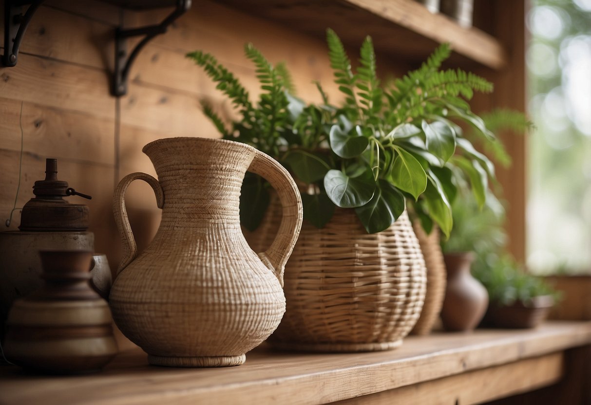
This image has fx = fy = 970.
The segment joining the small potted plant at (354,188) and the rustic ceramic jug at (202,257) has a length of 0.27 m.
The real-world distance between the pitcher handle at (288,212) and the jug lid at (53,205) is approximately 0.30 m.
From where the picture was taken, the jug lid is about 1.18 m away.
